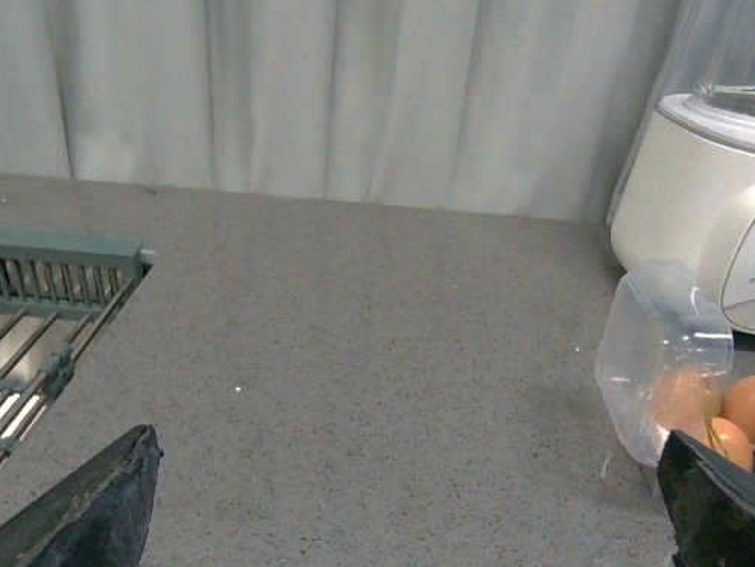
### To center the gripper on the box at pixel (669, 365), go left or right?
Looks like right.

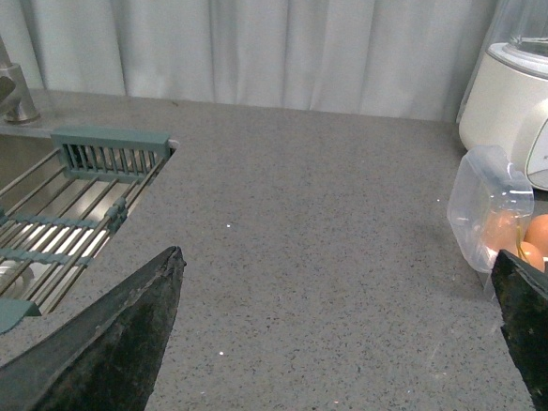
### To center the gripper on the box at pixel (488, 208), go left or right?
Looks like right.

